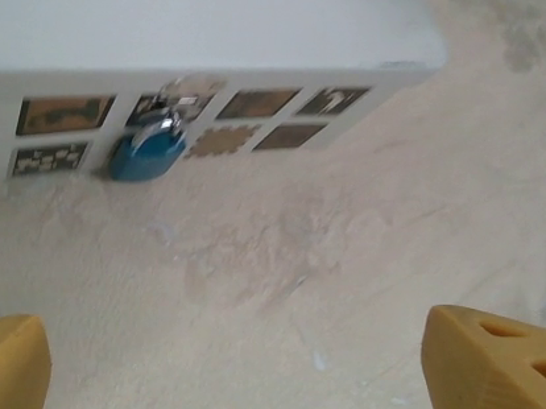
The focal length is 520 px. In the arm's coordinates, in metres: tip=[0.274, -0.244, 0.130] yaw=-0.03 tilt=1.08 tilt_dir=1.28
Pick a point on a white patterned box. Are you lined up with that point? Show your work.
White patterned box: at (140, 3)
Spot straight below the gripper: (93, 396)
Gap right in the picture ≈ -0.021 m (as if seen from straight overhead; perspective puts the point's pixel right of the landing spot)
Gap up in the picture ≈ 0.096 m
Picture right, in the arm's axes = (cos(yaw), sin(yaw)) = (cos(-0.03), sin(-0.03)) = (1.000, -0.030)
Picture up, in the arm's axes = (-sin(yaw), cos(yaw)) = (0.030, 1.000)
Move = gap right × picture right + gap up × picture up = -0.021 × (1.000, -0.030) + 0.096 × (0.030, 1.000) = (-0.018, 0.097) m
New position = tip + move = (0.274, -0.244) + (-0.018, 0.097) = (0.256, -0.147) m
Distance to move = √((-0.018)² + 0.097²) = 0.099 m
Lined up (within 0.02 m)? 0.099 ≥ 0.02, so no
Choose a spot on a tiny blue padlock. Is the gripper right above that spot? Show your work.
Tiny blue padlock: at (147, 152)
Spot straight below the gripper: (93, 396)
Gap right in the picture ≈ 0.001 m
Gap up in the picture ≈ 0.079 m
Picture right, in the arm's axes = (cos(yaw), sin(yaw)) = (cos(-0.03), sin(-0.03)) = (1.000, -0.030)
Picture up, in the arm's axes = (-sin(yaw), cos(yaw)) = (0.030, 1.000)
Move = gap right × picture right + gap up × picture up = 0.001 × (1.000, -0.030) + 0.079 × (0.030, 1.000) = (0.003, 0.079) m
New position = tip + move = (0.274, -0.244) + (0.003, 0.079) = (0.277, -0.165) m
Distance to move = √(0.003² + 0.079²) = 0.079 m
Lined up (within 0.02 m)? 0.079 ≥ 0.02, so no
